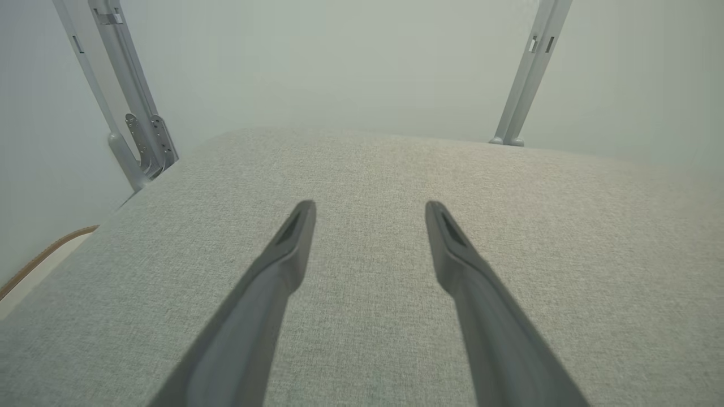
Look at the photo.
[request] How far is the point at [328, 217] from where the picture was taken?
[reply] Roughly 270 mm from the viewpoint.
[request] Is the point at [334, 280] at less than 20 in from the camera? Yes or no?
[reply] Yes.
